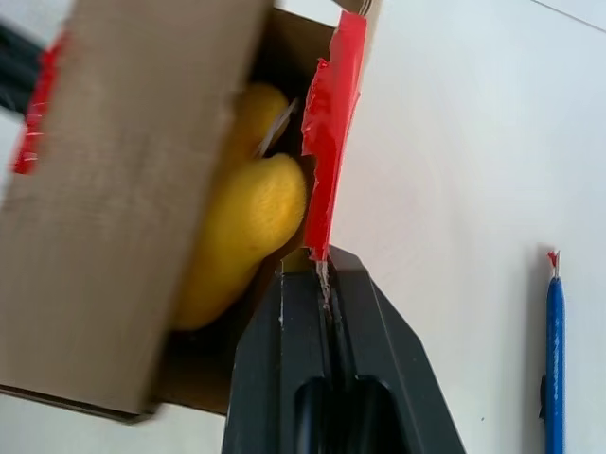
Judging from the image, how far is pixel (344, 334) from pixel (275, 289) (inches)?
Roughly 0.6 in.
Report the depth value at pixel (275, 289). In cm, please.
About 7.0 cm.
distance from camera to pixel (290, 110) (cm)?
Roughly 17.1 cm.
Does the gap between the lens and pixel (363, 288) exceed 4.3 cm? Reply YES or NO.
YES
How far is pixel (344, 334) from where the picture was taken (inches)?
It's about 2.5 in away.
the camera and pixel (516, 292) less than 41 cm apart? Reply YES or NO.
YES
